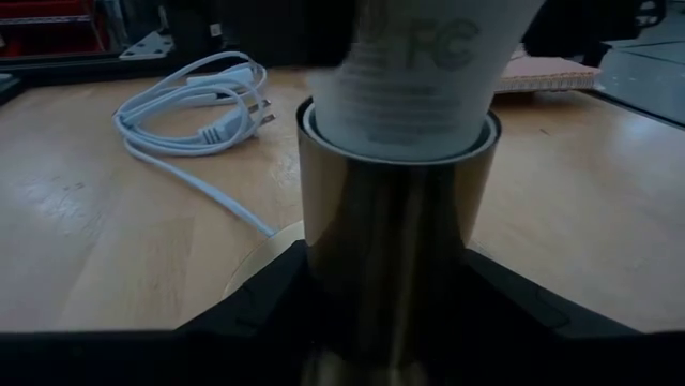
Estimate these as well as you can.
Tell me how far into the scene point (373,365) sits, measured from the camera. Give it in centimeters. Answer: 8.8 cm
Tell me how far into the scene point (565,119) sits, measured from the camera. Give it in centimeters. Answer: 28.9 cm
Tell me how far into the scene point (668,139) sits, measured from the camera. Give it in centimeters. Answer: 25.2 cm
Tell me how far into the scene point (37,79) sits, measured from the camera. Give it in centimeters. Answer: 40.4 cm
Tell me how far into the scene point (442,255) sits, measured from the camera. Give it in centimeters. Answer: 7.3 cm
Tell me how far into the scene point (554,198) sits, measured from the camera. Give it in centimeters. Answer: 19.8 cm
